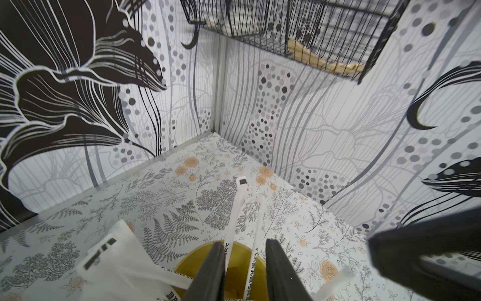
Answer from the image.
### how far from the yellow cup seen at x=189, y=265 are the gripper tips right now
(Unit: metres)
About 0.114 metres

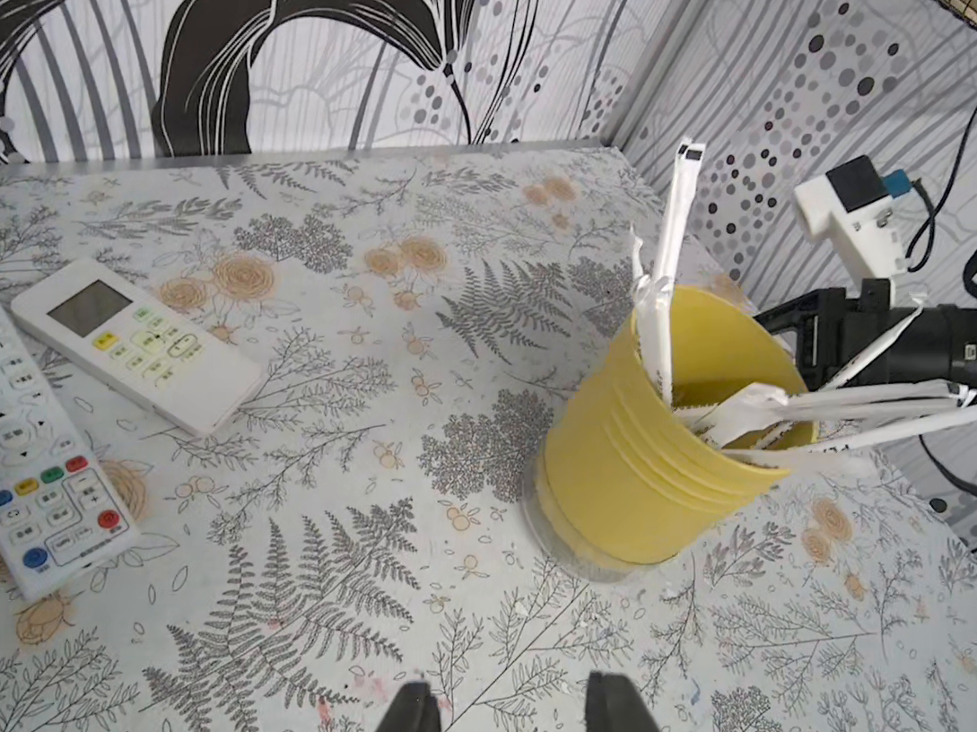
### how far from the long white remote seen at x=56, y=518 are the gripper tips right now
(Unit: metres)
About 0.282 metres

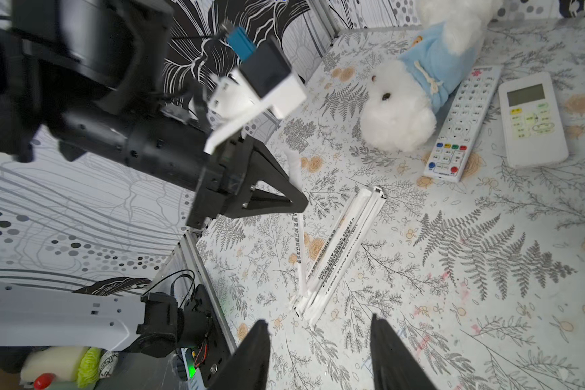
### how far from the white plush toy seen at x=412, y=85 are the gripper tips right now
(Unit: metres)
About 0.332 metres

